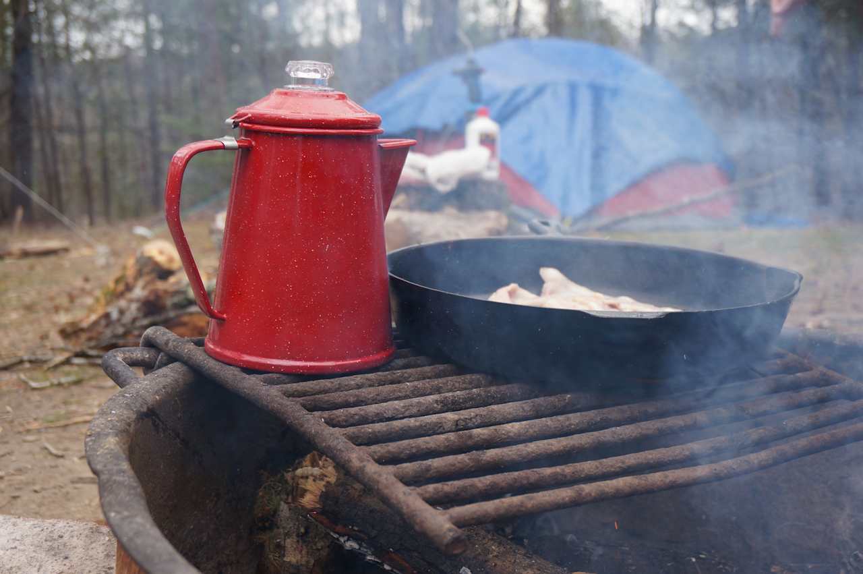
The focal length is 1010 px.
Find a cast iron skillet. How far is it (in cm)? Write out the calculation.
Location: (585, 336)
Edge pixels: (395, 302), (785, 316)
Span in pixels = sqrt((785 - 395)**2 + (316 - 302)**2) = 390 px
Real span ~ 30.3 cm
Distance from the camera = focal length * real span / span in pixels = 1010 * 30.3 / 390 = 78.5 cm
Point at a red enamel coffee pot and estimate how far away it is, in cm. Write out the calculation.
Location: (299, 232)
Edge pixels: (292, 372), (307, 61)
Span in pixels = sqrt((307 - 292)**2 + (372 - 61)**2) = 311 px
Real span ~ 23.8 cm
Distance from the camera = focal length * real span / span in pixels = 1010 * 23.8 / 311 = 77.3 cm
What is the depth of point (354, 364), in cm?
78.9
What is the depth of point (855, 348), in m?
0.888
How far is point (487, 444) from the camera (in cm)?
71.8
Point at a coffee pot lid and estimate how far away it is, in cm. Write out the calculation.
Location: (305, 104)
Edge pixels: (238, 108), (379, 117)
Span in pixels = sqrt((379 - 238)**2 + (117 - 108)**2) = 141 px
Real span ~ 10.8 cm
Distance from the camera = focal length * real span / span in pixels = 1010 * 10.8 / 141 = 77.4 cm
